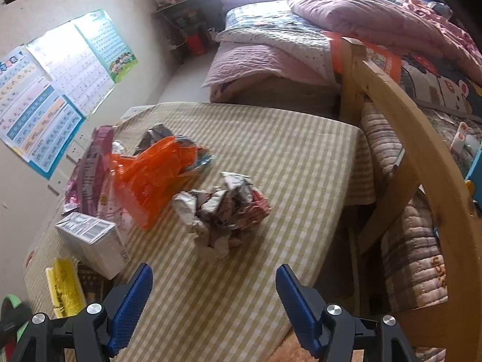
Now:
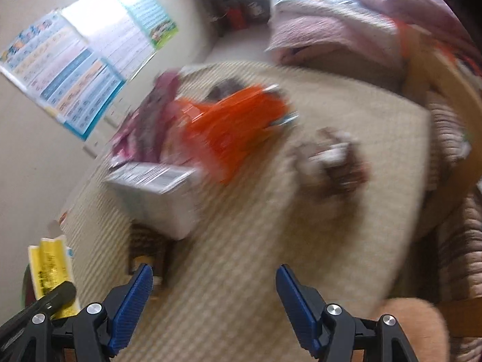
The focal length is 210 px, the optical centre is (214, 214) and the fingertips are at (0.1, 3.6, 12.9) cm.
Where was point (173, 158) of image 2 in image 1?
[108, 207]
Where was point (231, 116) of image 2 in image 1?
[149, 167]
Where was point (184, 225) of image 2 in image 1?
[112, 268]
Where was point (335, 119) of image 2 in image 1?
[253, 153]
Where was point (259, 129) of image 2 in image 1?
[173, 177]
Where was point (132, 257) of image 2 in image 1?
[84, 292]
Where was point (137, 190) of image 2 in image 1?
[76, 238]
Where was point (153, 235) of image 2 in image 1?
[96, 275]
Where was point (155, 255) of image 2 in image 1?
[99, 291]
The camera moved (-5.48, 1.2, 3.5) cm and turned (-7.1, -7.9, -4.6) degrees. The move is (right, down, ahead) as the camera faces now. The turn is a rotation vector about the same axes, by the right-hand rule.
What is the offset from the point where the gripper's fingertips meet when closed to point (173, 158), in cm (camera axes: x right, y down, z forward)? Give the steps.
Match in image 1: (108, 207)
Lens distortion: too large to triangulate
Depth by eye ≈ 21.8 cm
Right of the camera ≈ -4.4 cm
Down from the camera ≈ -6.1 cm
From the fingertips = (right, down, depth) - fingertips = (-4.4, -6.1, 21.8) - (0.1, 3.6, 12.9) = (-4.5, -9.7, 8.9) cm
Between the fingers? no
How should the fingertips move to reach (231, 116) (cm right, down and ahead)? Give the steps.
Match in image 1: (149, 167)
Lens distortion: too large to triangulate
Depth by eye ≈ 19.0 cm
Right of the camera ≈ 1.7 cm
Down from the camera ≈ -9.6 cm
From the fingertips = (right, down, depth) - fingertips = (1.7, -9.6, 19.0) - (0.1, 3.6, 12.9) = (1.6, -13.2, 6.1) cm
Between the fingers? no
